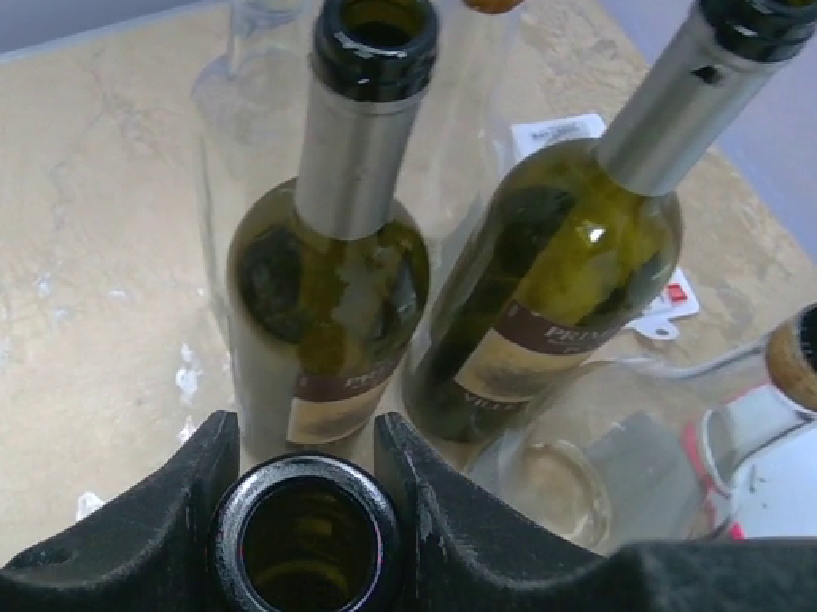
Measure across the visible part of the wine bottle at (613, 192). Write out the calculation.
Physical size ≈ 5.8 cm
Opposite edges: (562, 141), (677, 256)
Apparent size = √((677 - 562)² + (256 - 141)²) = 163 px
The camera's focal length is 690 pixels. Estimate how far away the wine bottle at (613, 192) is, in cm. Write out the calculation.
Distance from the camera = focal length × physical size / apparent size = 690 × 5.8 / 163 = 24.6 cm
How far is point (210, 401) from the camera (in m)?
0.415
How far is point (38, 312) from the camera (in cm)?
42.9
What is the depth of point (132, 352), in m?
0.424
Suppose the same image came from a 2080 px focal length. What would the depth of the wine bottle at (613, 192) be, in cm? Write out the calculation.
Distance from the camera = focal length × physical size / apparent size = 2080 × 5.8 / 163 = 74.0 cm
